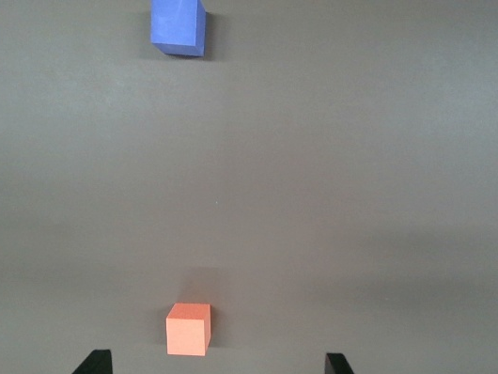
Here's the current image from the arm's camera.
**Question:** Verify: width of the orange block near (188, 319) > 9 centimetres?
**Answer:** No

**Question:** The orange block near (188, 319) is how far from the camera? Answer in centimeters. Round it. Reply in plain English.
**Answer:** About 57 centimetres.

